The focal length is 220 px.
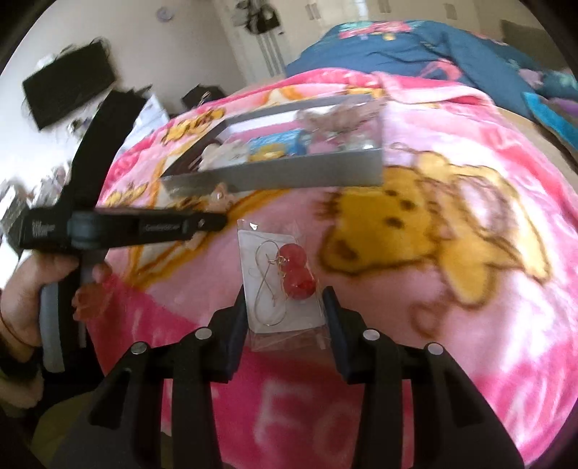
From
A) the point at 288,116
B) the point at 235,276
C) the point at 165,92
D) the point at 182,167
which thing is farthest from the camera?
the point at 165,92

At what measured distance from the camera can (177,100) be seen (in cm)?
179.7

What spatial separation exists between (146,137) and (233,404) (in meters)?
0.794

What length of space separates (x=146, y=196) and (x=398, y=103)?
501mm

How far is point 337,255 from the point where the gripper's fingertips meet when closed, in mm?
49

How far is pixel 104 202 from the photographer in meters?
0.445

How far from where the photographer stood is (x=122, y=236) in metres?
0.098

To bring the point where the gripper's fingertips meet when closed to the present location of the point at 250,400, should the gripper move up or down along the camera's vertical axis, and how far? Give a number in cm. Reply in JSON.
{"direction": "down", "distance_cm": 5.9}

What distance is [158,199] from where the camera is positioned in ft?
1.065

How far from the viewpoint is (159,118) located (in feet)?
4.346

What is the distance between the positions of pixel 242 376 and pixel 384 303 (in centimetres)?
9.5

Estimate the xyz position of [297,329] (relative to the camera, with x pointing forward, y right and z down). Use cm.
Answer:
(11.1, 0.5, 4.9)

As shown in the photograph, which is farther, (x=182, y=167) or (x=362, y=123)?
(x=182, y=167)

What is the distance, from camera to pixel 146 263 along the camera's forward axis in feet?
0.690

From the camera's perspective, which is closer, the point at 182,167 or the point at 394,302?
the point at 394,302

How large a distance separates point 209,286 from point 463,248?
0.193 metres

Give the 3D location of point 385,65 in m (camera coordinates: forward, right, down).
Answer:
(0.394, 0.251, -0.438)

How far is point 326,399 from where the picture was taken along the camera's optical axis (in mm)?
93

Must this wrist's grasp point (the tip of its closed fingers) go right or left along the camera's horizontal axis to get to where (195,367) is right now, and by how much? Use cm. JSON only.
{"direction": "left", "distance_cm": 3.0}

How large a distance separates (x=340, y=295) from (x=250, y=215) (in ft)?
0.399

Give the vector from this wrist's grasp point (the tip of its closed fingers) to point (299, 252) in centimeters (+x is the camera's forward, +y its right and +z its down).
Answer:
(0.3, 0.6, -2.7)

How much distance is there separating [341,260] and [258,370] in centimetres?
9.1

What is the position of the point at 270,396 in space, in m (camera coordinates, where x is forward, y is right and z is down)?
(0.101, -0.010, 0.090)

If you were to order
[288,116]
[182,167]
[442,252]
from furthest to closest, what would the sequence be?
[288,116] → [182,167] → [442,252]

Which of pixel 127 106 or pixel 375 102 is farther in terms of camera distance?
pixel 375 102

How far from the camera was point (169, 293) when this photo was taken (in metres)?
0.172

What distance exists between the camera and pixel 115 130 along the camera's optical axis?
9.3 cm
